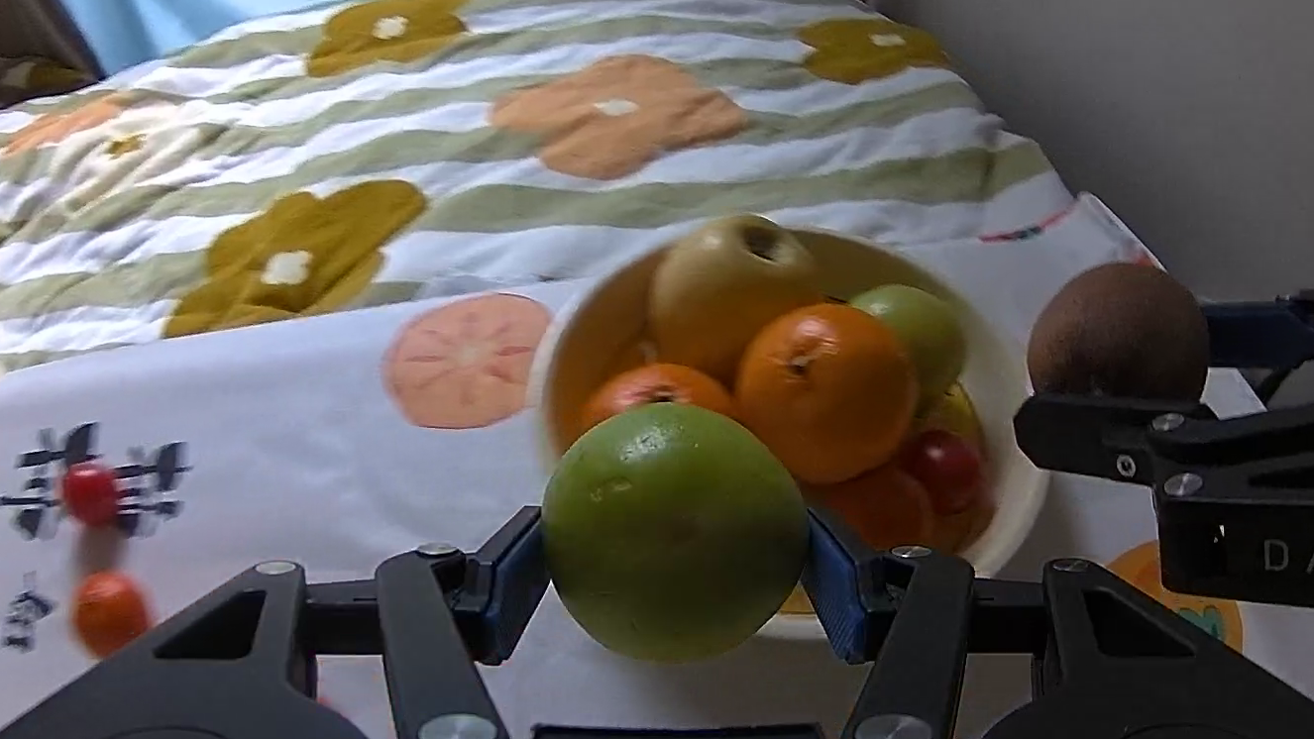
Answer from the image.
### Width of the green fruit at (675, 527) please.
Approximately 5 centimetres.

### Of the brown kiwi and the red cherry tomato at (91, 491), which lies nearer to the camera?
The brown kiwi.

### What's the distance between the flowered quilt at (449, 139) and the green fruit at (675, 527)?
Approximately 77 centimetres.

### distance from camera to the flowered quilt?
Approximately 79 centimetres.

